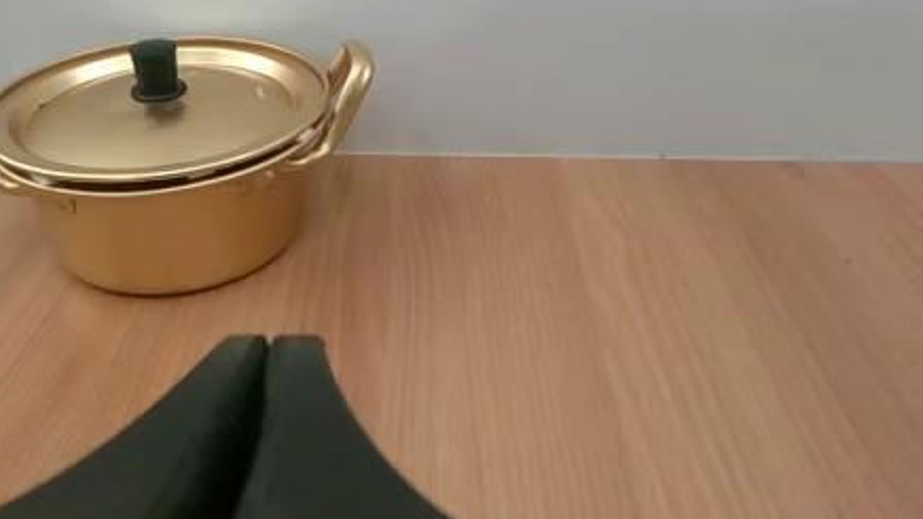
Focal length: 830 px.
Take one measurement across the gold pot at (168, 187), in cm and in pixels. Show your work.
True size ≈ 11.8 cm
Edge pixels: (147, 40), (164, 292)
Size in pixels = √((164 − 147)² + (292 − 40)²) = 253 px
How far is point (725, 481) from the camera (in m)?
0.28
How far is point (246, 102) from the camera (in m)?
0.40
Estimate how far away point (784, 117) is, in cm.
47.0
